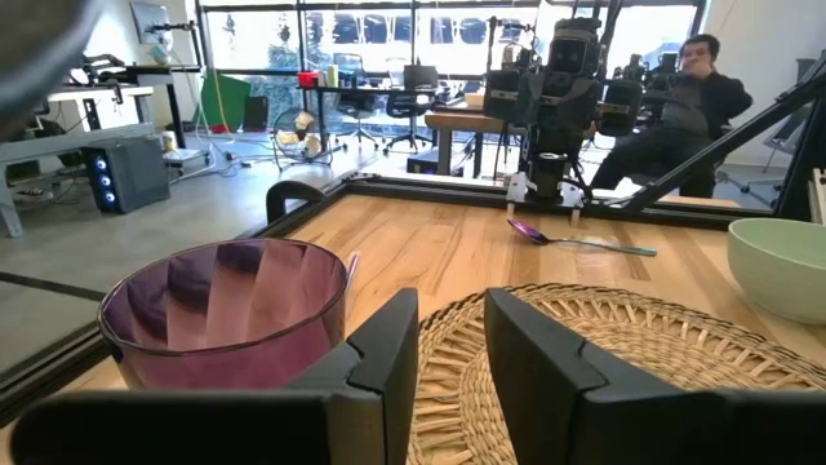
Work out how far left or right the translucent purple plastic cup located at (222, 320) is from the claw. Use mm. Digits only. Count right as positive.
-103
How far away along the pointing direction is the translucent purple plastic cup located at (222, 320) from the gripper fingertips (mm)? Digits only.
77
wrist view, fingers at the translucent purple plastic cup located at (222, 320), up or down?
down
